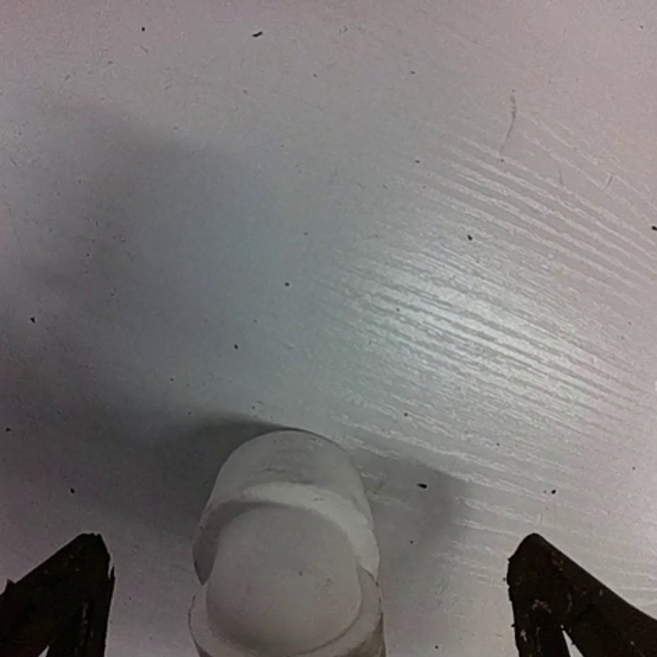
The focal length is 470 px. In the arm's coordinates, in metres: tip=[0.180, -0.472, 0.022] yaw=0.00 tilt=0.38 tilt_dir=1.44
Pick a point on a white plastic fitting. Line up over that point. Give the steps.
White plastic fitting: at (284, 547)
Where the gripper would land: (315, 564)
Gap right in the image ≈ -0.006 m
Gap up in the image ≈ 0.016 m
Image right, in the arm's axes = (cos(yaw), sin(yaw)) = (cos(0.00), sin(0.00)) = (1.000, 0.000)
Image up, in the arm's axes = (-sin(yaw), cos(yaw)) = (0.000, 1.000)
Move = gap right × image right + gap up × image up = -0.006 × (1.000, 0.000) + 0.016 × (0.000, 1.000) = (-0.006, 0.016) m
Goal = tip + move = (0.180, -0.472) + (-0.006, 0.016) = (0.174, -0.456) m
Distance to move = √((-0.006)² + 0.016²) = 0.017 m
Already lined up (within 0.02 m)? 0.017 < 0.02, so yes
